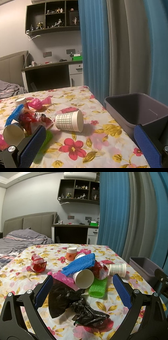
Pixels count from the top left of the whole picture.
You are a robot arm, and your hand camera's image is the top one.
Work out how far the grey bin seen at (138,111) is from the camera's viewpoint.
0.526 metres
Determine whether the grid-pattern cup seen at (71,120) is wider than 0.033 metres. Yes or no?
Yes
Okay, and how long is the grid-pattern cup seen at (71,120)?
0.089 metres
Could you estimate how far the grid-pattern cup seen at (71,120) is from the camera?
0.301 metres
